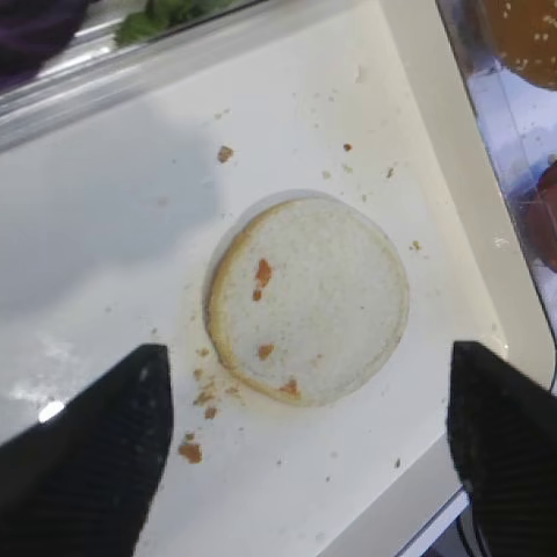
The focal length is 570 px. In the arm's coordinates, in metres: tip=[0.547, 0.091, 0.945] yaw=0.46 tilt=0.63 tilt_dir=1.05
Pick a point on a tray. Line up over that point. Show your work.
Tray: at (80, 232)
Where the gripper would land: (156, 317)
Gap right in the image ≈ -0.027 m
Gap up in the image ≈ 0.032 m
Image right, in the arm's axes = (cos(yaw), sin(yaw)) = (cos(0.46), sin(0.46)) = (0.896, 0.444)
Image up, in the arm's axes = (-sin(yaw), cos(yaw)) = (-0.444, 0.896)
Move = gap right * image right + gap up * image up = -0.027 * (0.896, 0.444) + 0.032 * (-0.444, 0.896) = (-0.038, 0.017) m
Target = tip + move = (0.547, 0.091) + (-0.038, 0.017) = (0.509, 0.108) m
Length of the move = sqrt((-0.038)^2 + 0.017^2) = 0.042 m
Already lined up (within 0.02 m)? 0.042 >= 0.02, so no
